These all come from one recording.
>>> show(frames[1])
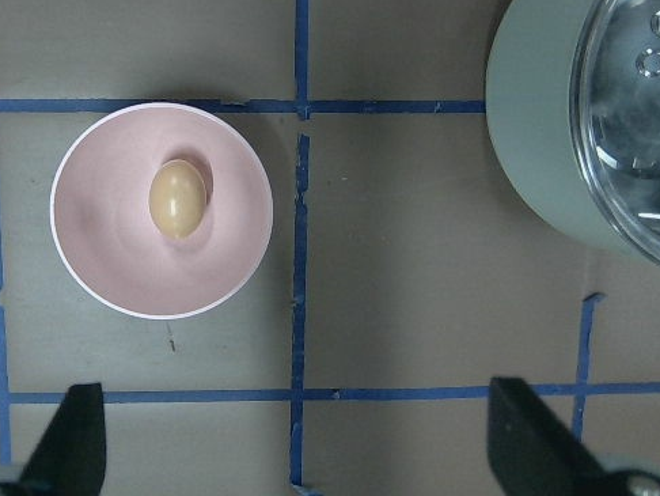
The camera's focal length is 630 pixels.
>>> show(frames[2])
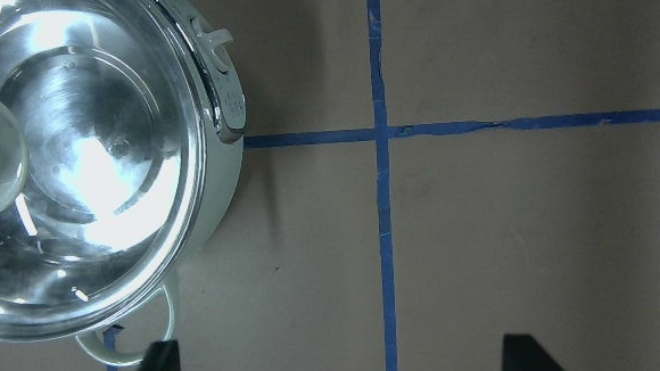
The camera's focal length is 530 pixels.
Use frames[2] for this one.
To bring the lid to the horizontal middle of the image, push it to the right.
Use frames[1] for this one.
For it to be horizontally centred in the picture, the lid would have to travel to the left.
